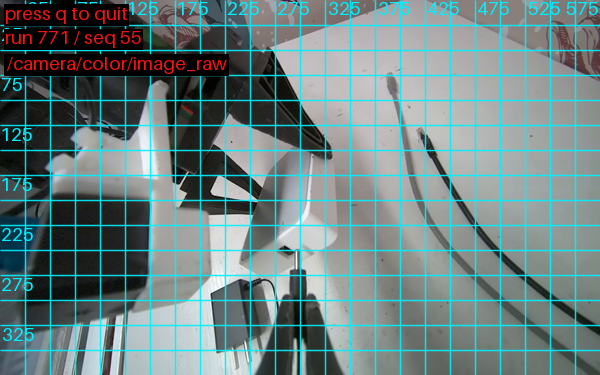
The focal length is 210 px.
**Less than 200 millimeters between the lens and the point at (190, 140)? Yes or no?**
yes

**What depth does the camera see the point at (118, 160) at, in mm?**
89

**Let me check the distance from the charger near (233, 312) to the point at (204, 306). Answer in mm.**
52

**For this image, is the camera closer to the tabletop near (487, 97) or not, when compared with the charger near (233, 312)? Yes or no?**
no

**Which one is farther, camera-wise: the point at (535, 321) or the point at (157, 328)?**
point at (157, 328)

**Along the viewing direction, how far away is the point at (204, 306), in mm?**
229

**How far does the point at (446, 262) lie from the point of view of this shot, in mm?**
218

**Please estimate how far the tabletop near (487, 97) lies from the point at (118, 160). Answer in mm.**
458

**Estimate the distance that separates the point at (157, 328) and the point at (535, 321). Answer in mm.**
362

